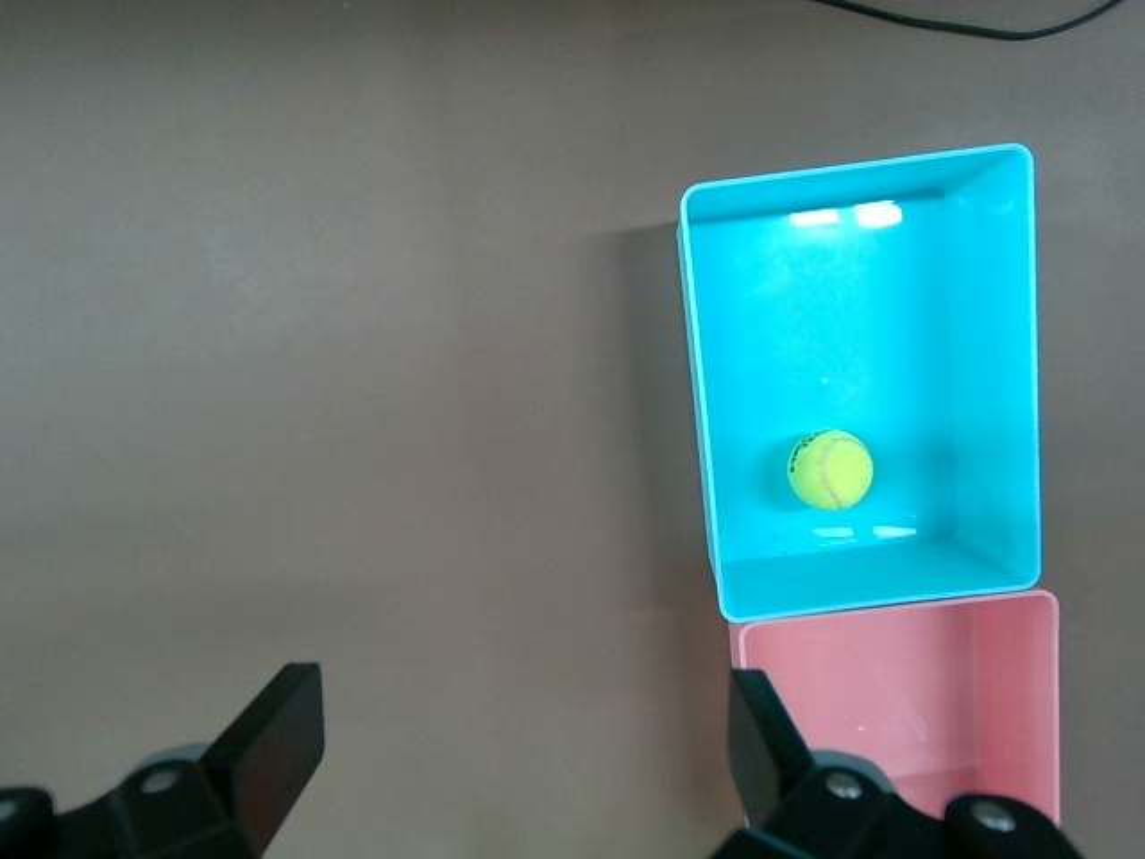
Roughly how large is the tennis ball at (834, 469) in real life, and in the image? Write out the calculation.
Actual size ~ 6.4 cm
Opposite edges: (788, 469), (872, 469)
Size in pixels = 872 - 788 = 84 px
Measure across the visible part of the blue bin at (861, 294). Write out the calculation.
Actual size ~ 32.5 cm
Opposite edges: (851, 165), (894, 601)
Size in pixels = sqrt((894 - 851)**2 + (601 - 165)**2) = 438 px
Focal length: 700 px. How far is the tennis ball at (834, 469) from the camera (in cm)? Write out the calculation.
Distance from the camera = focal length * actual size / size in pixels = 700 * 6.4 / 84 = 53.3 cm
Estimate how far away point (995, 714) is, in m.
0.61
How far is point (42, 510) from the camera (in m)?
0.62
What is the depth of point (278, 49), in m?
0.56
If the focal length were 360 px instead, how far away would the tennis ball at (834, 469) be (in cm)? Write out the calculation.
Distance from the camera = focal length * actual size / size in pixels = 360 * 6.4 / 84 = 27.4 cm
